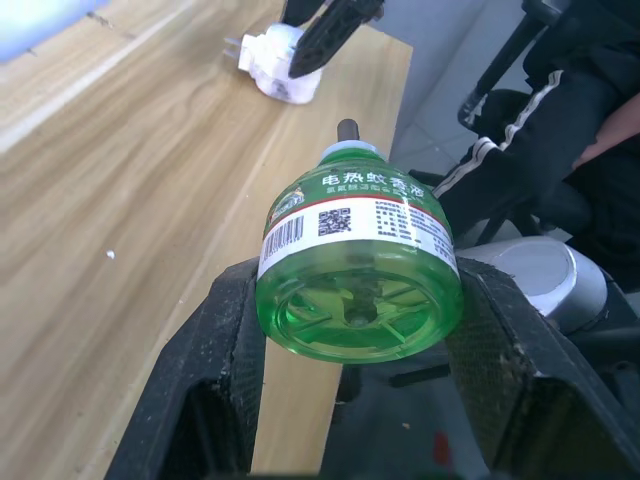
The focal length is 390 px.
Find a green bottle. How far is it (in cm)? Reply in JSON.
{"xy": [358, 285], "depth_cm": 7.3}
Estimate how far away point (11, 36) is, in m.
0.284
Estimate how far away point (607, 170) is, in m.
0.858
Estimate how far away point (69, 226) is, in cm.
22.4
